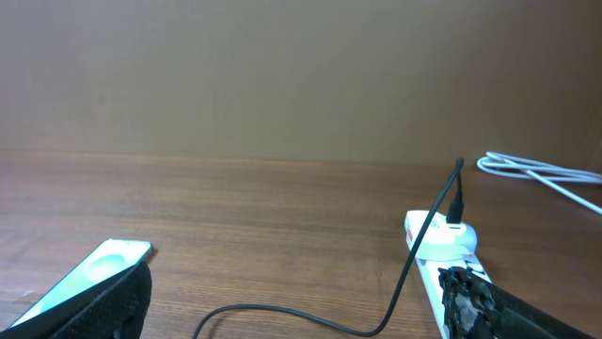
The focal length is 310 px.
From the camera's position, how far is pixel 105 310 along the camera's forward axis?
0.239 ft

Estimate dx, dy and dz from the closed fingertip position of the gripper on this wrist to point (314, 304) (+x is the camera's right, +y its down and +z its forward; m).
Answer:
(0.017, 0.106, 0.220)

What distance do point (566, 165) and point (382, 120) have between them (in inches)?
15.30

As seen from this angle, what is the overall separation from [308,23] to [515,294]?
0.495m

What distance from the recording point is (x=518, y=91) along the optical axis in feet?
1.833

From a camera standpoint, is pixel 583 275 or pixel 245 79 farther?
pixel 245 79

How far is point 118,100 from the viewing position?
62.7 cm

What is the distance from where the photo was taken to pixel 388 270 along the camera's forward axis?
360 millimetres

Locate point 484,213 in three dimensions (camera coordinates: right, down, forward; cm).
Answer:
(29.2, 7.0, 47.4)

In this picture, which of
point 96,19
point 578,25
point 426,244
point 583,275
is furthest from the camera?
point 96,19

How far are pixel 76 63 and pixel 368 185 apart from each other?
61.7 cm

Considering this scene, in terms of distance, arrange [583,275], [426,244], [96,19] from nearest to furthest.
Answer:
1. [426,244]
2. [583,275]
3. [96,19]

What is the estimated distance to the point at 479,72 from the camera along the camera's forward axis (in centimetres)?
54.9

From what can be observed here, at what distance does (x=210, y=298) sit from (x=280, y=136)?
37.7 cm

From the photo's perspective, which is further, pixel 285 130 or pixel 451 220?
pixel 285 130

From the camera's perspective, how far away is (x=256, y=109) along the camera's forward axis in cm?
61.3

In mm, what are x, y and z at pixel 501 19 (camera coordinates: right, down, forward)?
(344, -252, 510)

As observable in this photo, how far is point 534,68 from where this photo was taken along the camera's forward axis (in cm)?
53.9

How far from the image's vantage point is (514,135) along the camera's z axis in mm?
595

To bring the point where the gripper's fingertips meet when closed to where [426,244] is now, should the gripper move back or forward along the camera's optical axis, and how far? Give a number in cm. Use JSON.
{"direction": "forward", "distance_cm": 23.6}

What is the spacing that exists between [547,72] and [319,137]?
426 millimetres

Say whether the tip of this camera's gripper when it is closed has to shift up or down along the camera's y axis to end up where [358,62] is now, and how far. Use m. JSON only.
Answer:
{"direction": "up", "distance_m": 0.229}

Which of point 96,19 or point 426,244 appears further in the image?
point 96,19

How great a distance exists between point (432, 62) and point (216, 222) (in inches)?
18.22

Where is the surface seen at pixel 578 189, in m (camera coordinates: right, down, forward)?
(0.511, 0.039, 0.549)

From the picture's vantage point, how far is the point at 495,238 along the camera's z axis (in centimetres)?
41.7

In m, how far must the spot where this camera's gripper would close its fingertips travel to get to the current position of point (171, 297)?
0.281
